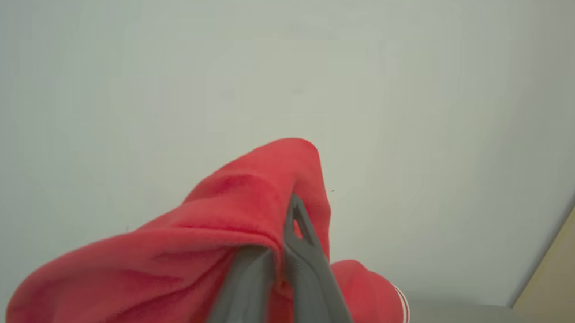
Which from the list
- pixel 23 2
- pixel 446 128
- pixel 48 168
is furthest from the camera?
pixel 446 128

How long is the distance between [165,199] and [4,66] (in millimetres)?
315

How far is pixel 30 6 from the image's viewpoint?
417 millimetres

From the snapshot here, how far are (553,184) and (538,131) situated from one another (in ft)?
0.557

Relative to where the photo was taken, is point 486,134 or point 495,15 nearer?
point 495,15

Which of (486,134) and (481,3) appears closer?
(481,3)

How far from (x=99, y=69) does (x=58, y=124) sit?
0.117 m

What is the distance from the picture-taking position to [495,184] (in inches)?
25.09

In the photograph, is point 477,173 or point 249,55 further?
point 477,173

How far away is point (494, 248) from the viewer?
2.274 feet

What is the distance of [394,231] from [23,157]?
73.3cm

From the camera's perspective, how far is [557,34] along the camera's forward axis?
53.1 centimetres

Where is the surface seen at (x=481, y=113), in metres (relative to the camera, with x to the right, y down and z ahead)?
(0.397, -0.099, 0.574)

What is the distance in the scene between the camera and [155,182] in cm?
51.8

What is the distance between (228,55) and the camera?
48.4cm

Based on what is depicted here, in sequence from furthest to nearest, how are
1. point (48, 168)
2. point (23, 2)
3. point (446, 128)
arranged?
point (446, 128), point (48, 168), point (23, 2)

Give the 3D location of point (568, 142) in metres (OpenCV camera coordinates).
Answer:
(0.658, -0.048, 0.627)

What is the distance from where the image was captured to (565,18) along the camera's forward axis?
0.523 metres

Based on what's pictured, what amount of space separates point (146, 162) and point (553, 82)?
81.4 cm

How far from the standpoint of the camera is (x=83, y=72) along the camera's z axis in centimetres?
45.3

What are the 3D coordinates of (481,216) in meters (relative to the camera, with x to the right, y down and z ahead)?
(0.473, 0.131, 0.658)

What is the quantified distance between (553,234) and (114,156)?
3.506 ft

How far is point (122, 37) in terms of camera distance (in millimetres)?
451
